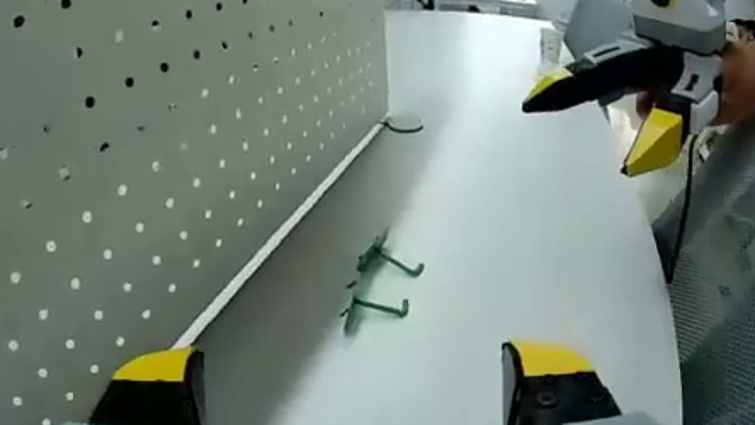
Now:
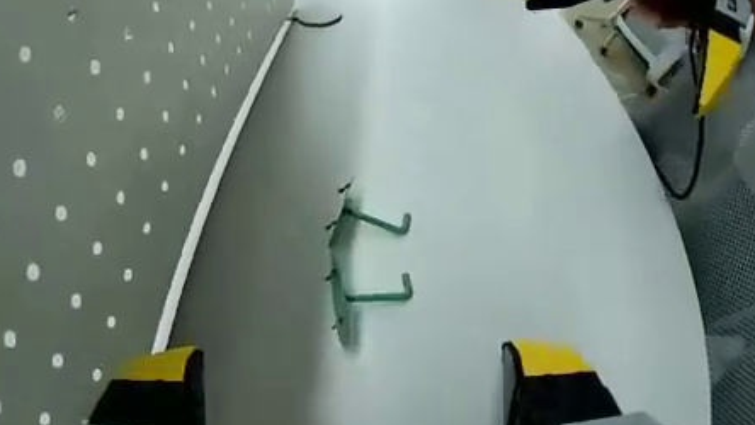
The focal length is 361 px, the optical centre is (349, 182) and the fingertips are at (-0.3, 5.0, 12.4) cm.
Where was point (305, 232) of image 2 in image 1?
[344, 258]
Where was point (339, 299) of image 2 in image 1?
[352, 300]
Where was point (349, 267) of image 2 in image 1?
[366, 285]
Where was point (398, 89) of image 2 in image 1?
[449, 182]
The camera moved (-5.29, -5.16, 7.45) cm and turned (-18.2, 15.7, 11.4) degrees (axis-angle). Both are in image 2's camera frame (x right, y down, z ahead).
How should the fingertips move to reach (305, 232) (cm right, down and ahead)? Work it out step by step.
Match in image 1: (344, 258)
Lens distortion: small
Without the rotation = (344, 258) rotated by (18.2, -15.7, -11.4) degrees = (247, 152)
Disparity in y = 152 − 232 = -80 px
Pixels from centre = 152 − 182 = -30 px
Depth = (focal length × move down − pixels from centre × move ahead) ÷ disparity = (361 × (-5.16) − (-30) × 7.45) ÷ (-80) = (-1862.76 − (-223.5)) ÷ (-80) = -1639.26 ÷ (-80) = 20.5 cm
Right of the camera = (x − centre x) × depth ÷ focal length = (305 − 349) × 20.5 ÷ 361 = -2.5 cm
Down from the camera = (y − centre y) × depth ÷ focal length = (232 − 182) × 20.5 ÷ 361 = 2.8 cm
From the fingertips = (right, down, depth) − fingertips = (-2.5, 2.8, 20.5) − (-0.3, 5.0, 12.4) = (-2.2, -2.2, 8.1) cm
Would closing now pinch that exact spot? no
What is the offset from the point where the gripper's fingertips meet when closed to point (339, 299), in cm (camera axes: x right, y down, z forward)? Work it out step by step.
Match in image 1: (352, 300)
Lens distortion: small
Without the rotation = (352, 300) rotated by (18.2, -15.7, -11.4) degrees = (265, 190)
Disparity in y = 190 − 299 = -109 px
Pixels from centre = 190 − 182 = 8 px
Depth = (focal length × move down − pixels from centre × move ahead) ÷ disparity = (361 × (-5.16) − 8 × 7.45) ÷ (-109) = (-1862.76 − 59.6) ÷ (-109) = -1922.36 ÷ (-109) = 17.6 cm
Right of the camera ≈ -0.5 cm
Down from the camera ≈ 5.9 cm
From the fingertips = (right, down, depth) − fingertips = (-0.5, 5.9, 17.6) − (-0.3, 5.0, 12.4) = (-0.2, 0.9, 5.2) cm
Would closing now pinch that exact spot? no
